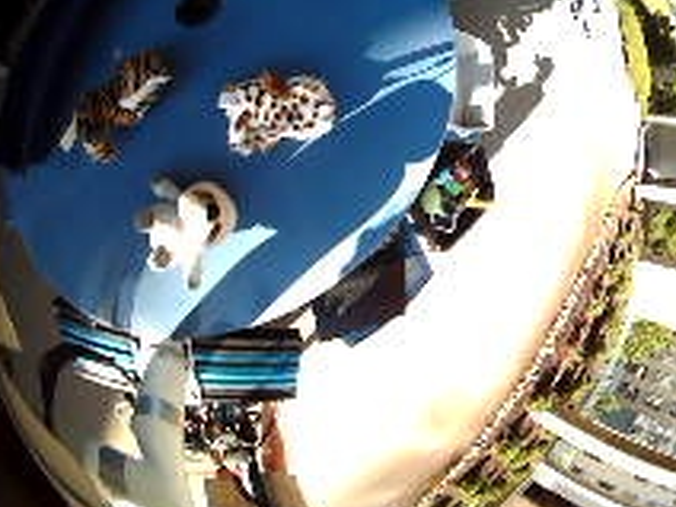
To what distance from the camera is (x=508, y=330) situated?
7.697 ft

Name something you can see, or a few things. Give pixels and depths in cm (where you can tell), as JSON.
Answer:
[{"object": "leopard toy", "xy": [275, 106], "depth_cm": 27.3}, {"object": "pale paved floor", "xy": [476, 279], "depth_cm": 186.2}, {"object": "tiger toy", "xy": [119, 97]}]

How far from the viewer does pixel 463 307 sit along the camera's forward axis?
190.0 cm

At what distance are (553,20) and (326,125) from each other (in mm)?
3365

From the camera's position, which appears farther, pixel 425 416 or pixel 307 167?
pixel 425 416

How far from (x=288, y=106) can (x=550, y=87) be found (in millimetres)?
2764

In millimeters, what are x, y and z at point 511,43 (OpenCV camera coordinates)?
(1263, -1644, 1083)

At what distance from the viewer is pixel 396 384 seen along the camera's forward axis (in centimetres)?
186.9

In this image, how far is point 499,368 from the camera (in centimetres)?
252.8

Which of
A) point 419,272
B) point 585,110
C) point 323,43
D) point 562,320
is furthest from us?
point 562,320

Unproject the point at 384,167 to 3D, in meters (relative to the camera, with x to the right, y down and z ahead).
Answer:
(0.081, -0.159, 0.423)

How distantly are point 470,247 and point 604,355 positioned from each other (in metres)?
4.775

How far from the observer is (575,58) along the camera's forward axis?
1.384 metres

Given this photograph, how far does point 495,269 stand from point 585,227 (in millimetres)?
2742

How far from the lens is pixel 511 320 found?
2.308 m

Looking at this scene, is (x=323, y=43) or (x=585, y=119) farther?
(x=585, y=119)

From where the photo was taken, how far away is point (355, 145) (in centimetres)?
39.3

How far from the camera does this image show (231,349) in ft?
1.570
